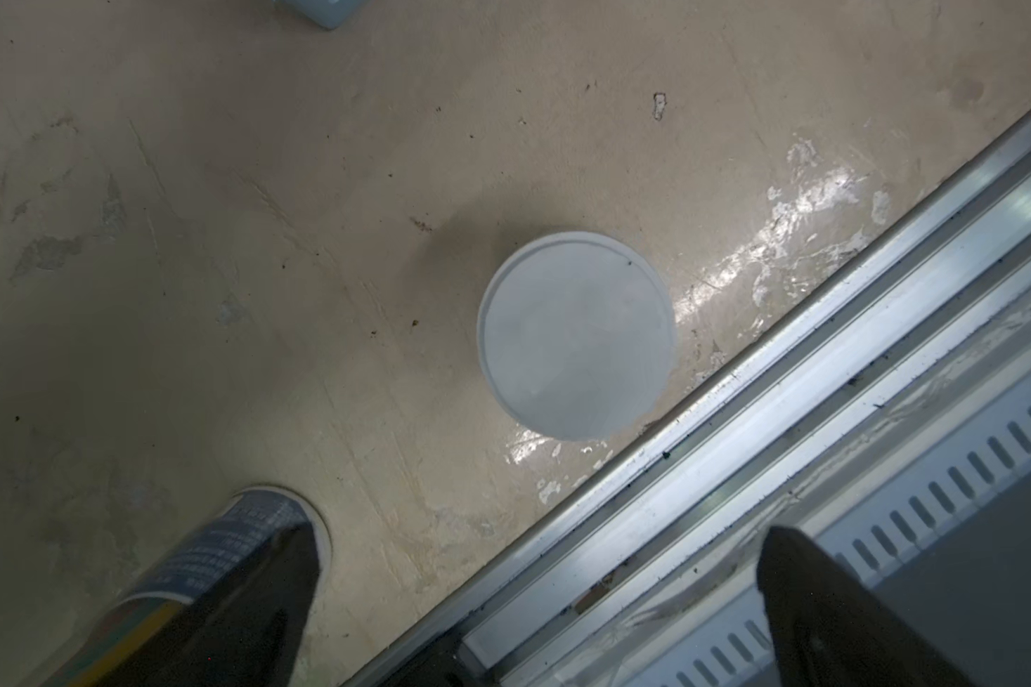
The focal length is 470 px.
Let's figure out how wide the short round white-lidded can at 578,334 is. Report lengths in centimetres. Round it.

6cm

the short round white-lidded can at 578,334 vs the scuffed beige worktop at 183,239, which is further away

the scuffed beige worktop

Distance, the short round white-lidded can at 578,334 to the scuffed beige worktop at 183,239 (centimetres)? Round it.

20cm

